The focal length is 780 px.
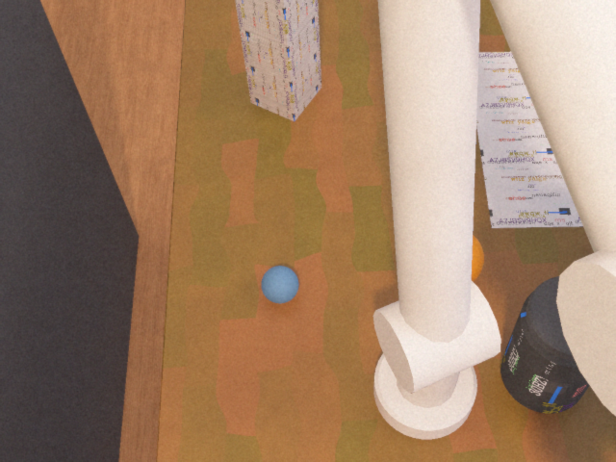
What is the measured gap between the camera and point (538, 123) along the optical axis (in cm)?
102.1

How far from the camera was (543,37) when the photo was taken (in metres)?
0.317

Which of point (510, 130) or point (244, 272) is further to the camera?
point (510, 130)

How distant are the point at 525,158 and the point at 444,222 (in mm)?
472

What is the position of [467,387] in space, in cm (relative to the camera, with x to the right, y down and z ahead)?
(16.2, 15.9, 79.0)

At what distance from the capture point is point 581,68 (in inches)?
12.22

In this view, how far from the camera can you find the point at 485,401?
0.817 meters

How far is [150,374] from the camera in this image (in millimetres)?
1811

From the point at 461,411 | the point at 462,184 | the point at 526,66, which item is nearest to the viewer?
the point at 526,66

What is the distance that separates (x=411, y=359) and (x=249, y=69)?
498 millimetres

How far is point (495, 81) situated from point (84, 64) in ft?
5.420

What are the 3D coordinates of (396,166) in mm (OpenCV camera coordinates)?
(62, -45, 543)

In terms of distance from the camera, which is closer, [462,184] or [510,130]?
[462,184]

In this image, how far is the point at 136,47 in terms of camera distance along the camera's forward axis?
2415mm

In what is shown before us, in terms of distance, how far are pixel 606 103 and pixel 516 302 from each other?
59.9 centimetres

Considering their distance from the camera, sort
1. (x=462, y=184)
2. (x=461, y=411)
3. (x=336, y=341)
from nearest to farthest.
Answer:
(x=462, y=184) < (x=461, y=411) < (x=336, y=341)

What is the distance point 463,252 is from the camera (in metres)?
0.595

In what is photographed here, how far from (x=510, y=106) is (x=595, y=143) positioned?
0.755m

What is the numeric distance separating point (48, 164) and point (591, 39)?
3.961 feet

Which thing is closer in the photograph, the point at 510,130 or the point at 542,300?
the point at 542,300

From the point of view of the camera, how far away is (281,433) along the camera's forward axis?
0.808 m

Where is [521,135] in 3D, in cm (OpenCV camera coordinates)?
(27.8, -12.5, 101.2)

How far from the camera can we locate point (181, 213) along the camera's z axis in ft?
3.177
